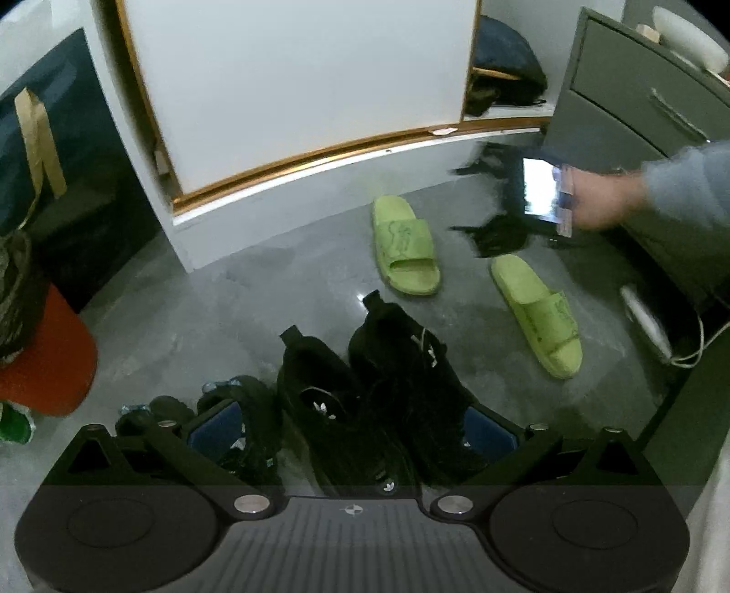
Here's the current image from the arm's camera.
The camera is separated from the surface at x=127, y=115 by 31 centimeters.
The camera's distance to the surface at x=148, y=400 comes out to 44 centimeters.
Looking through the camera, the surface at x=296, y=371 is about 36 centimeters away.
